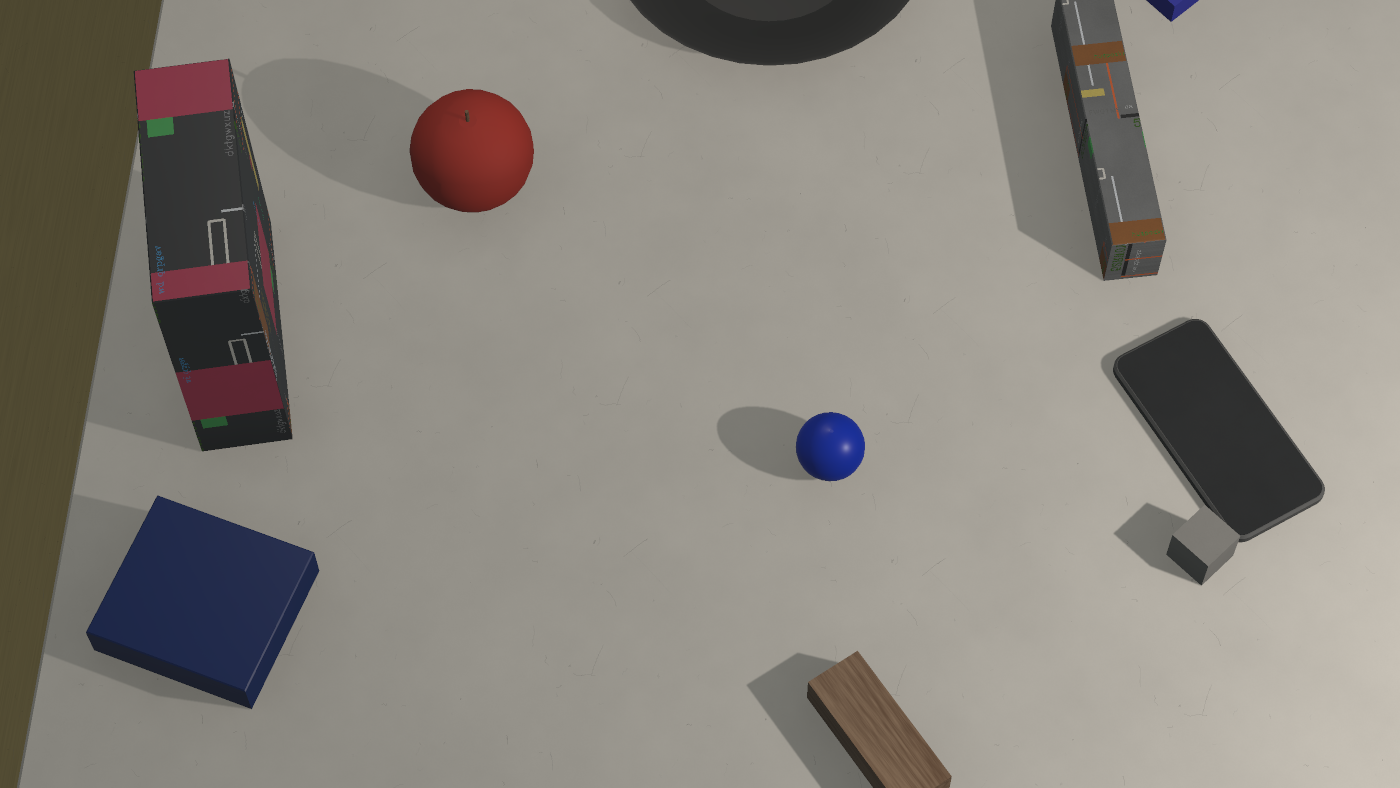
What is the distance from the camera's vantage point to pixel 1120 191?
193.4cm

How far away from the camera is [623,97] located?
202.3 cm

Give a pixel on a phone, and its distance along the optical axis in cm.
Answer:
[1218,429], 189.9 cm

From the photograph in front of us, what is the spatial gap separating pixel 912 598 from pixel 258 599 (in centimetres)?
39.5

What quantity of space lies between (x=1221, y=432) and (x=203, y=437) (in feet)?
2.075

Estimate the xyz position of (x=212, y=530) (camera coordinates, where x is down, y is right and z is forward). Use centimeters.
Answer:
(8.3, -29.6, 184.7)

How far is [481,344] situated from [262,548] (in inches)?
7.94

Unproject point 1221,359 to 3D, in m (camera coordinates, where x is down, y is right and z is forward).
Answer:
(-0.022, 0.329, 1.922)

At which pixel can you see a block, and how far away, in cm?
(1203, 545), 184.0 cm

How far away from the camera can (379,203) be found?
6.517 ft

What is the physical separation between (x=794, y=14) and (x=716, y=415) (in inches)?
11.99

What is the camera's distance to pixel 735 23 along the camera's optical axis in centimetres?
204.2

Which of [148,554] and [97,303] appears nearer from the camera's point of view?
[148,554]

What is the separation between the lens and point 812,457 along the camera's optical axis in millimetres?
1863

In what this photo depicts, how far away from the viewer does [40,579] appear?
276.1 cm

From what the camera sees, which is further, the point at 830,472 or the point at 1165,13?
the point at 1165,13

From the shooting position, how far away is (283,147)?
2006 mm

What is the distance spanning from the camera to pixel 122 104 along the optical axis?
9.824ft

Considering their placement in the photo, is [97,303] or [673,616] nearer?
[673,616]
